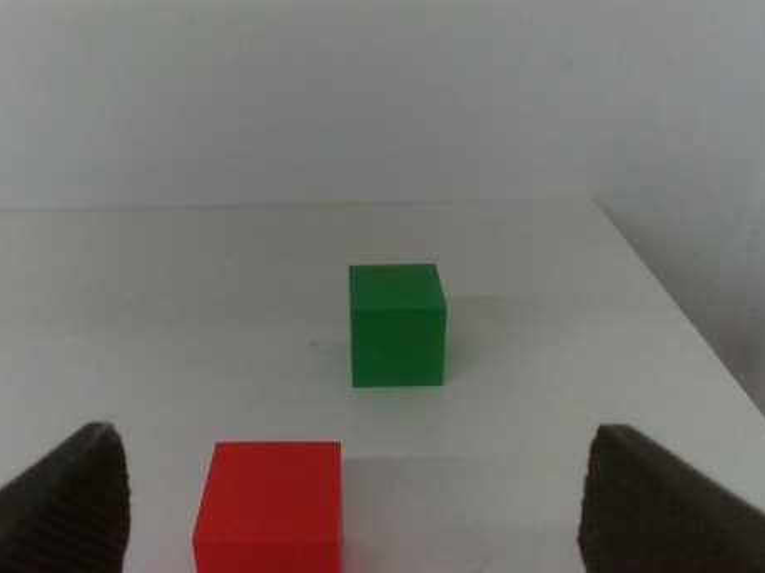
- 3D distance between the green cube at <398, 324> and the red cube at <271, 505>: 15.2 cm.
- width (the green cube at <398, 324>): 5.0 cm.
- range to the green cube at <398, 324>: 39.6 cm.
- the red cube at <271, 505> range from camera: 26.8 cm.
